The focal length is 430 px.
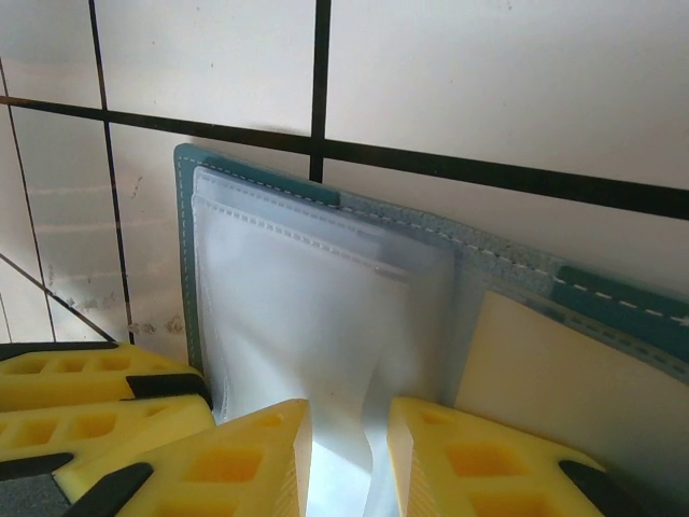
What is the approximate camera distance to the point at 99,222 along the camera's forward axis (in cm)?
17.3

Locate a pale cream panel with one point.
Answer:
(560,377)

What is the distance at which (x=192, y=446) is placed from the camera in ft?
0.226

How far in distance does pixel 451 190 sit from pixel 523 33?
0.026 m

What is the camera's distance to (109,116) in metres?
0.147

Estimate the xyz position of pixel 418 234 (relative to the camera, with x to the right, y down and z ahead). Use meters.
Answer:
(0.014, -0.005, 0.081)

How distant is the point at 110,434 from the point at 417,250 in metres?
0.087

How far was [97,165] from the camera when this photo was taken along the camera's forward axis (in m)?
0.162

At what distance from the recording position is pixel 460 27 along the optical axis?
0.069 metres

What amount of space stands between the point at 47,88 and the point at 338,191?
15.6 cm

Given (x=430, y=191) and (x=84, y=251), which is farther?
(x=84, y=251)

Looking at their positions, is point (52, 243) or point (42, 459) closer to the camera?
point (42, 459)

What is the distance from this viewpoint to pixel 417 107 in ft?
0.253

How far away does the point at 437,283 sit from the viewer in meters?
0.080

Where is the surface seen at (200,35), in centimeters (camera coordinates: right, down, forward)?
(-3.7, -5.8, 10.8)

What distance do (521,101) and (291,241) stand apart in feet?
0.180

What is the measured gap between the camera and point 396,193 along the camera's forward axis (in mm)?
84

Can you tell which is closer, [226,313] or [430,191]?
[430,191]
